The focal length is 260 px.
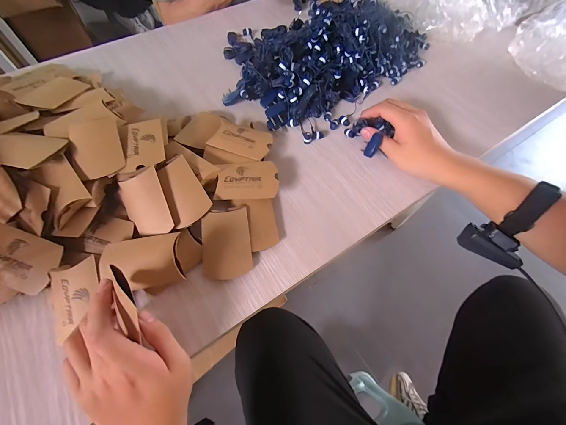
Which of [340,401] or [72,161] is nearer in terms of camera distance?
[72,161]

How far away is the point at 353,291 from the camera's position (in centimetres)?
102.0

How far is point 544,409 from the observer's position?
410 mm

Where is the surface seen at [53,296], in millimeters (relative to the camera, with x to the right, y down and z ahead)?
(-247, 91, 279)

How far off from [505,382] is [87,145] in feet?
2.481

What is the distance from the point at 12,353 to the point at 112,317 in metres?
0.161

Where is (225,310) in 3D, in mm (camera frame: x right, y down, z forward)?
(-64, 110, 290)

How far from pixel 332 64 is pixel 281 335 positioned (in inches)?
18.19

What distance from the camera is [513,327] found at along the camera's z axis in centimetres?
46.8

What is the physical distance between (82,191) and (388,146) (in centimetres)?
39.0

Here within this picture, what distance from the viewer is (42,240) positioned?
0.289 m

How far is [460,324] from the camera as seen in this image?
1.803 feet

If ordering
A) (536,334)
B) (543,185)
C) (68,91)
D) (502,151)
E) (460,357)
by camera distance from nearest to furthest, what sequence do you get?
(543,185), (68,91), (536,334), (460,357), (502,151)

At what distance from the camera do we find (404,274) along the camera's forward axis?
1.049m

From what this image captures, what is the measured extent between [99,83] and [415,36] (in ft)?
1.936

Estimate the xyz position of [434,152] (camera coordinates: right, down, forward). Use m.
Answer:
(0.200, -0.079, 0.342)

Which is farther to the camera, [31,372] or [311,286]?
[311,286]

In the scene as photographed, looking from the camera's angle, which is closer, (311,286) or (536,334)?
(536,334)

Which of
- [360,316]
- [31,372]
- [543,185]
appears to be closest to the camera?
[31,372]

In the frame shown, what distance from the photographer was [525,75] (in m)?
0.487

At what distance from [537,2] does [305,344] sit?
2.527 feet

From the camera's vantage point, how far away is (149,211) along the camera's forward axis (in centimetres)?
31.3

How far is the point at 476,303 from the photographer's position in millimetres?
527
